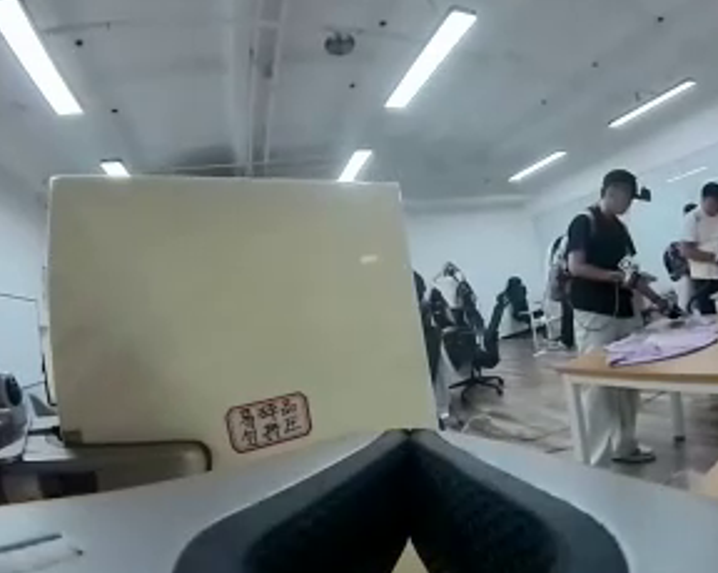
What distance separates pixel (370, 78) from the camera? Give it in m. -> ~3.616 meters.
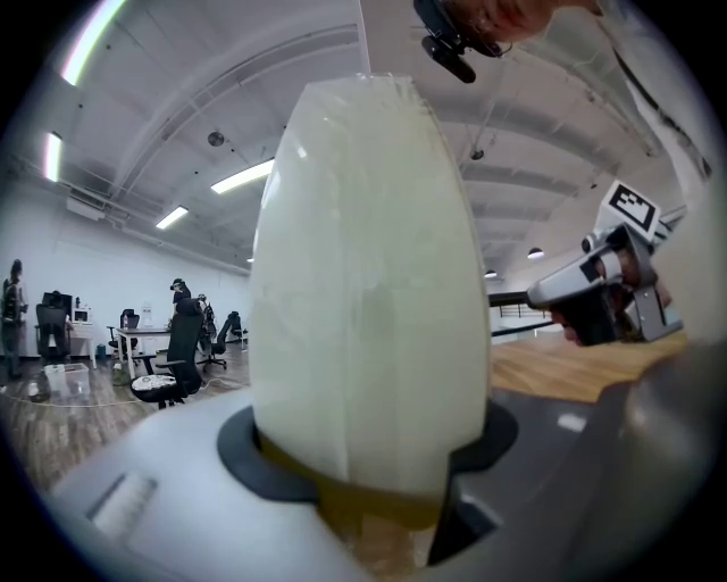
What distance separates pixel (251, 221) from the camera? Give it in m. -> ~3.944 meters.
